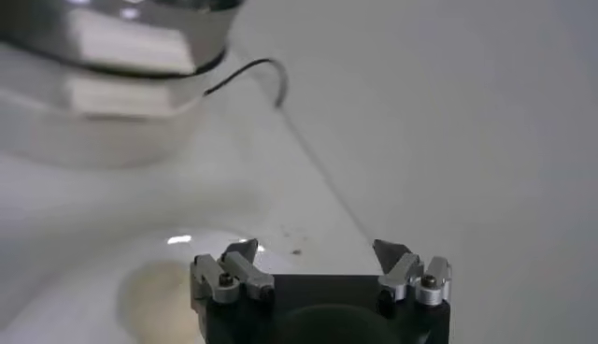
**The spot at (x=2, y=162) is how far from the camera? Roughly is fine.**
Around 30 cm.

**How far off is the spot at (x=295, y=22) from whoever took this picture? Roughly is fine.**
Around 64 cm.

**between the spot at (x=554, y=189) and the spot at (x=71, y=264) which is further from camera**
The more distant is the spot at (x=554, y=189).

**depth of the spot at (x=273, y=291)
Roughly is fine.**
Roughly 15 cm.

**Need depth of the spot at (x=339, y=122) from the camera. Roughly is fine.**
The spot at (x=339, y=122) sits about 58 cm away.

**Determine the distance from the spot at (x=2, y=162) to the spot at (x=339, y=122). Roughly is fine.**
It's about 47 cm.

**Estimate the distance from the camera to the spot at (x=42, y=216). Roughly is fine.**
29 cm.

